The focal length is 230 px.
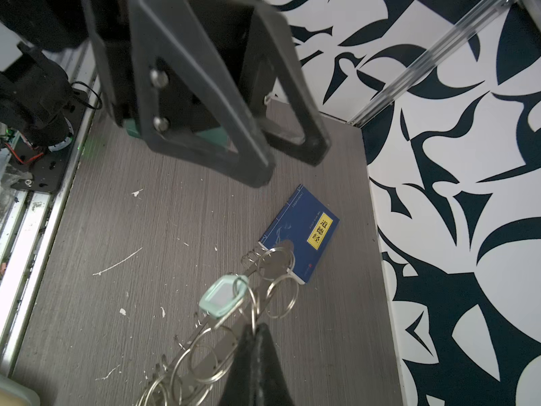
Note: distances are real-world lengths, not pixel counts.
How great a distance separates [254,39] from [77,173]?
1.365ft

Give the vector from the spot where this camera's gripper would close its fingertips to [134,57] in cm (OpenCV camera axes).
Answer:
(-5.2, -11.2, 0.3)

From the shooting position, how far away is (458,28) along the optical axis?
55.5 centimetres

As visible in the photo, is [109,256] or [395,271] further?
[395,271]

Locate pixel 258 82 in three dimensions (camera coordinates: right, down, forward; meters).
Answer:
(-0.008, -0.067, 0.135)

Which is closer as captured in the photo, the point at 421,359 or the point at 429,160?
the point at 421,359

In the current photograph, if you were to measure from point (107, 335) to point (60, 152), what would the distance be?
296 millimetres

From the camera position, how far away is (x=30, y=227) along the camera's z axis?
326mm

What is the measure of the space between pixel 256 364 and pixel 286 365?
0.437 m

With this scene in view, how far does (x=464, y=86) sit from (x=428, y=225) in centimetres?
30.7

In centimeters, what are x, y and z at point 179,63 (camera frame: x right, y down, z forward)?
(-3.6, -5.1, 8.8)

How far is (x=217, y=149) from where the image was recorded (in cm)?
10.8

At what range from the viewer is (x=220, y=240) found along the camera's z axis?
17.79 inches

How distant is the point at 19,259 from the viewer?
1.016 feet

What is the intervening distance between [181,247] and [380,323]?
49.7 cm

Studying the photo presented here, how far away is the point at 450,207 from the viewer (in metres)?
0.541

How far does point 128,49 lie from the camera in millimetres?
107

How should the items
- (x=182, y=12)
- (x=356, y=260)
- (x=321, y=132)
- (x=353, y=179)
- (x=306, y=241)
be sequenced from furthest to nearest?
(x=353, y=179) → (x=356, y=260) → (x=306, y=241) → (x=321, y=132) → (x=182, y=12)

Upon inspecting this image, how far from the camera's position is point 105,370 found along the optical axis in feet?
1.037

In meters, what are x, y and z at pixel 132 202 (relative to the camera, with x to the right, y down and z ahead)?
(-0.256, 0.000, 0.401)

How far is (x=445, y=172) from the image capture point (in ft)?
1.843

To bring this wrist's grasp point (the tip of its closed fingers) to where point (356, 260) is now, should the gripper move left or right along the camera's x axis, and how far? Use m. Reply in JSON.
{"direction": "right", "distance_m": 0.223}

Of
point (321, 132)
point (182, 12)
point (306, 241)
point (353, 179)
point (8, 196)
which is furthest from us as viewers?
point (353, 179)

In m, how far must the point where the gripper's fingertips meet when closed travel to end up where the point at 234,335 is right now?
0.283

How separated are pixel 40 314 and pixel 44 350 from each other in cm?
4.7

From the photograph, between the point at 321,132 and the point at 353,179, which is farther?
the point at 353,179

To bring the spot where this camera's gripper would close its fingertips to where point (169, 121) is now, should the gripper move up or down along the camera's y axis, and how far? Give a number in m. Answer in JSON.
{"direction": "up", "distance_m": 0.091}
